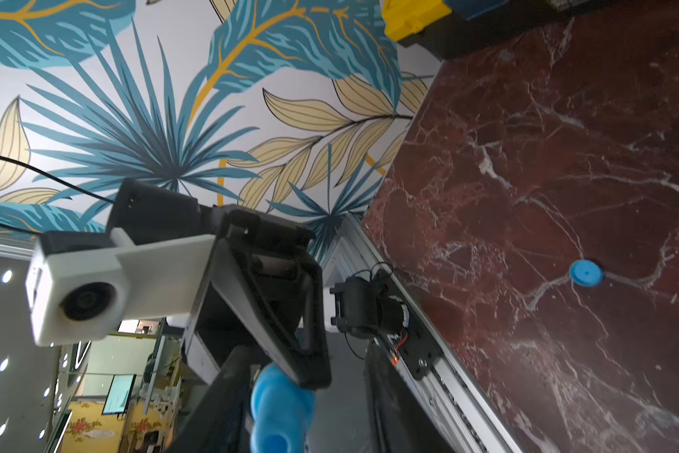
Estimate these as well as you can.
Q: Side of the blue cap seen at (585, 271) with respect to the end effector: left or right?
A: right
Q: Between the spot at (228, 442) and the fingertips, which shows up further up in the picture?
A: the fingertips
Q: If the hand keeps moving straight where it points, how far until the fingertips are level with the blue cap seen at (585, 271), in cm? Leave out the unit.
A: 18.8
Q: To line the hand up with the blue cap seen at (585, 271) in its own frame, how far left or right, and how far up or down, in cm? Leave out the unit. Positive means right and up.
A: (31.6, -11.9)
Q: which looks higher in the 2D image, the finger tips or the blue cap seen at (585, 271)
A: the blue cap seen at (585, 271)
